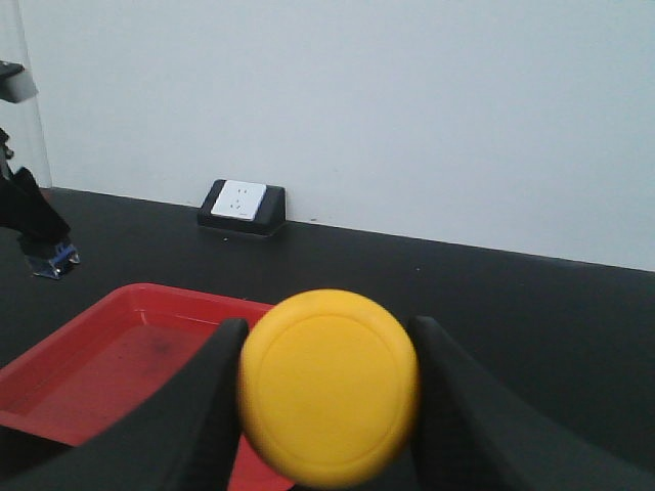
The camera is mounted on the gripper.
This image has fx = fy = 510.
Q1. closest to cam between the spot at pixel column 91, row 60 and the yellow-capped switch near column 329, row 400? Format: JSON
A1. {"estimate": "yellow-capped switch near column 329, row 400"}

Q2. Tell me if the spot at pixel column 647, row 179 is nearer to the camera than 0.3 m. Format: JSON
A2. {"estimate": false}

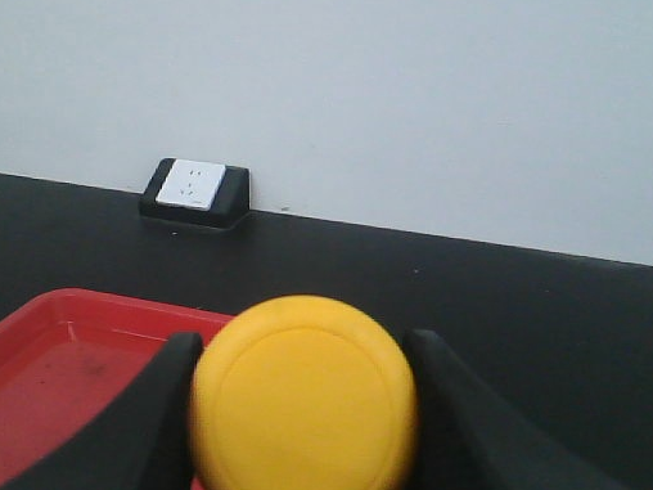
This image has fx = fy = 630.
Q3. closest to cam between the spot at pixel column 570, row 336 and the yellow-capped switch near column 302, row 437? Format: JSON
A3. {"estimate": "yellow-capped switch near column 302, row 437"}

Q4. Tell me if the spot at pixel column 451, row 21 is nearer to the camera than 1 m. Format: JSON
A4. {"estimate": true}

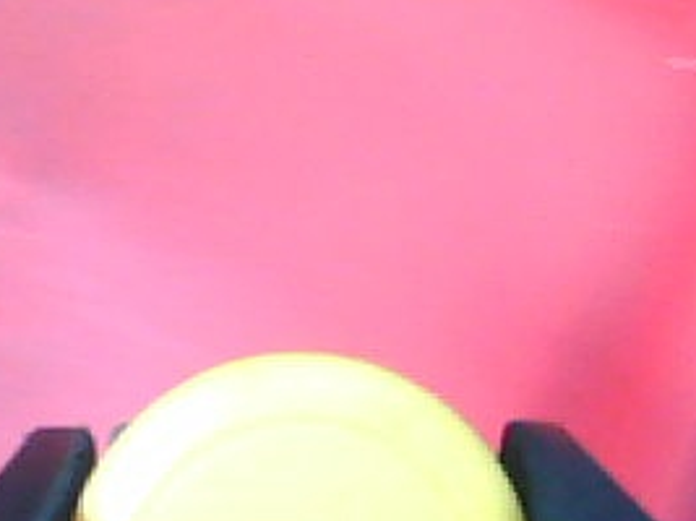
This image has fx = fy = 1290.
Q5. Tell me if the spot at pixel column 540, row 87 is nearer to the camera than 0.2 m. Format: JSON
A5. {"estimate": false}

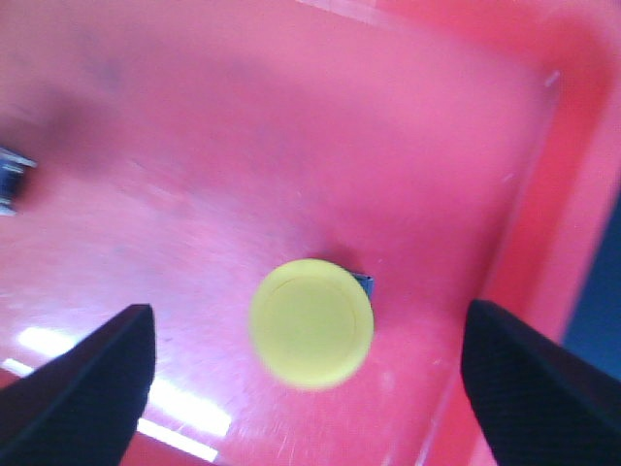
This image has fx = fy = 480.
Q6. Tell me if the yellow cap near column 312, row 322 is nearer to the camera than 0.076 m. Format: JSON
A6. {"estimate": false}

